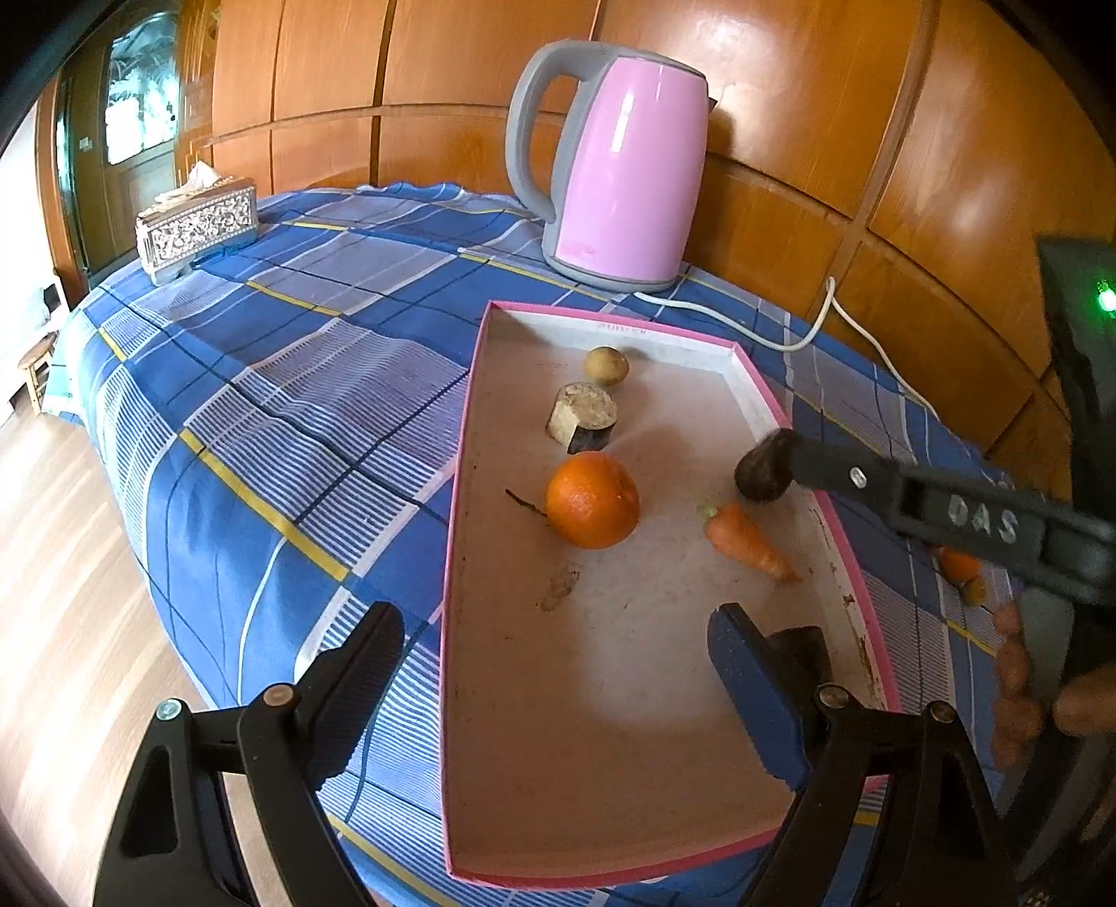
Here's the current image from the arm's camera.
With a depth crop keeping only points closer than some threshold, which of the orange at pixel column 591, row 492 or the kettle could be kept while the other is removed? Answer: The orange
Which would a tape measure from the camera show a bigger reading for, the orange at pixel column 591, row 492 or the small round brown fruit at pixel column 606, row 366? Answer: The small round brown fruit
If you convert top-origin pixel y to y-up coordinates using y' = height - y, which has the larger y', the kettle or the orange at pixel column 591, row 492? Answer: The kettle
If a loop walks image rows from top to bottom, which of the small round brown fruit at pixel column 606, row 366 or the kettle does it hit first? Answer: The kettle
